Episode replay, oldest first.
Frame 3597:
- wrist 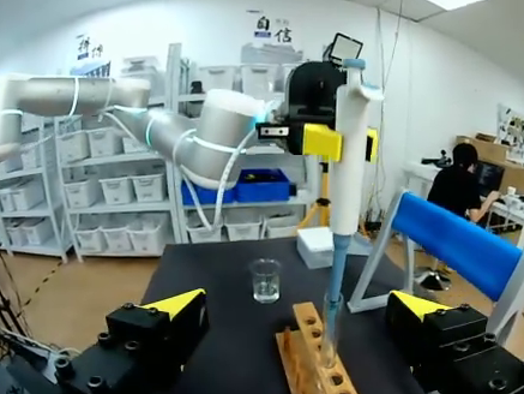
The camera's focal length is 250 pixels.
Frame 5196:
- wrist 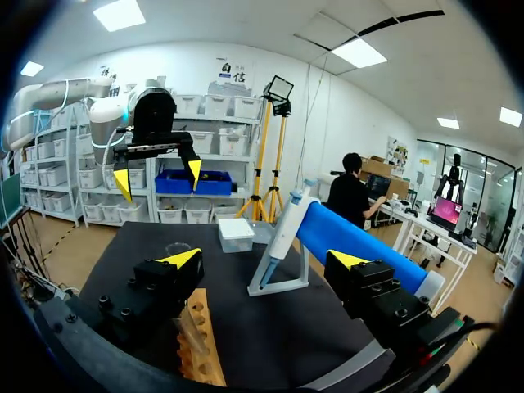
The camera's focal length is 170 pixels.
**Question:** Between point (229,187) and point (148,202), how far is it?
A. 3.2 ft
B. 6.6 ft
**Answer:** A

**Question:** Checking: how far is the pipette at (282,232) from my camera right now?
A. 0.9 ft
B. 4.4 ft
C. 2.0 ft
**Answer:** A

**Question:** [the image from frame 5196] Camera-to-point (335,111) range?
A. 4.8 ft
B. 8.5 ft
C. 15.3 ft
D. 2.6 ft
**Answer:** B

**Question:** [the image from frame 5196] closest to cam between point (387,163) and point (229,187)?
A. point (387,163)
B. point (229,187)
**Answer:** B

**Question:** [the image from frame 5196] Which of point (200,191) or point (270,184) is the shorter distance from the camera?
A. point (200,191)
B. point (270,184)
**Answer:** A

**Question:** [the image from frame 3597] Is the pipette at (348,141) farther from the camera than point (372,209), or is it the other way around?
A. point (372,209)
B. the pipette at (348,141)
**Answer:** A

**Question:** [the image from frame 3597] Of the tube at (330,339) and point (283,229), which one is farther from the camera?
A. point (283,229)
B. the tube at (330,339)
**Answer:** A

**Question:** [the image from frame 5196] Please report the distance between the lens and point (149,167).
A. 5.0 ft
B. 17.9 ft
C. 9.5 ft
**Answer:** A

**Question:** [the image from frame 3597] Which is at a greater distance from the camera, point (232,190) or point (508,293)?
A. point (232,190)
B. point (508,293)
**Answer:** A

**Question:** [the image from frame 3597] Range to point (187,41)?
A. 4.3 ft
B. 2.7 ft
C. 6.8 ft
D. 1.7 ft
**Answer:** C

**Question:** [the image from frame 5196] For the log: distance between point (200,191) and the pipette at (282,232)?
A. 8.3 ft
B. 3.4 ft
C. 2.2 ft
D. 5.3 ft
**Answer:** D

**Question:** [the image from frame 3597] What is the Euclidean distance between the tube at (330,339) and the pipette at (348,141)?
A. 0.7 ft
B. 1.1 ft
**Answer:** A

